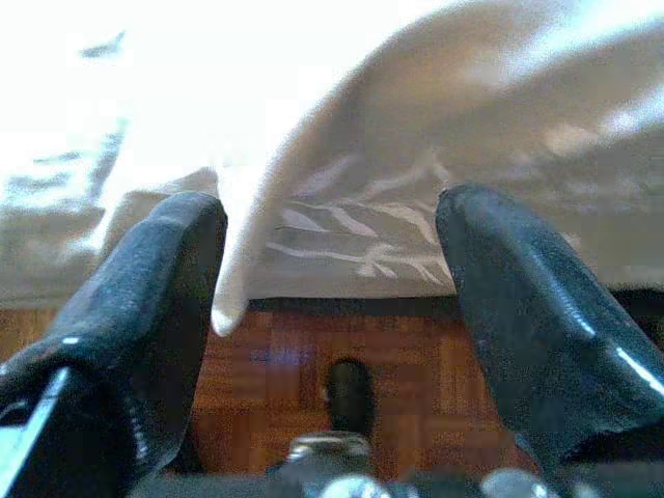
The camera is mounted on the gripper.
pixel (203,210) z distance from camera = 3 inches
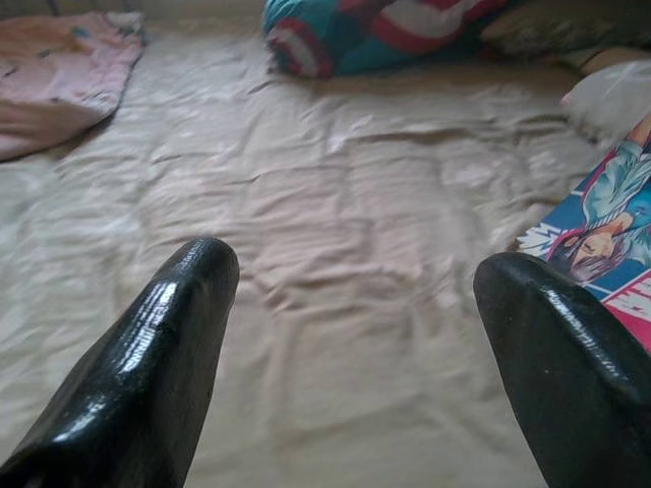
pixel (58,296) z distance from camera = 16 inches
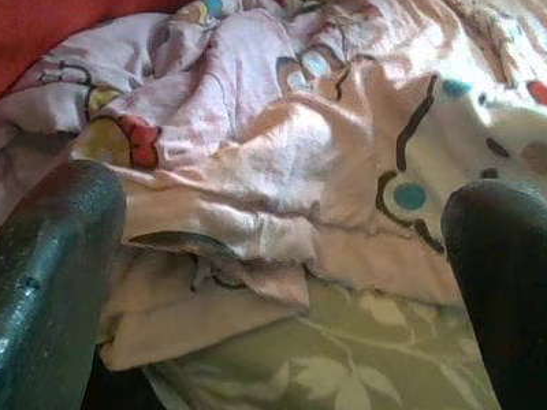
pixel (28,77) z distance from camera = 18 inches
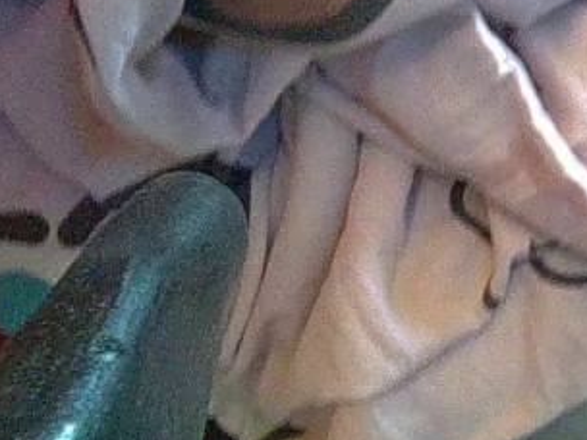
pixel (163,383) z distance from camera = 3 inches
